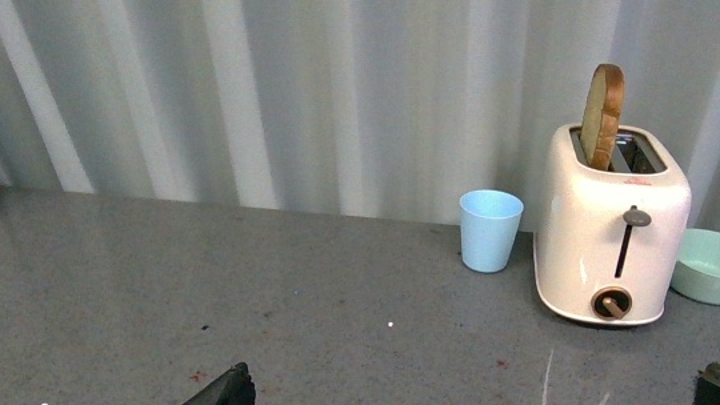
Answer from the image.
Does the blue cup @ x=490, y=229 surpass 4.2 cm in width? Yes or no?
Yes
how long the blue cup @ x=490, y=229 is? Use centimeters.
10.7 cm or so.
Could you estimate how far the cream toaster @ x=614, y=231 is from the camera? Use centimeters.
That's 49.7 cm.
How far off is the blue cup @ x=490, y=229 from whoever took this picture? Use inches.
Approximately 24.3 in.
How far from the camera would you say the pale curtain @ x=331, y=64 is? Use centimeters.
Somewhere near 66.6 cm.
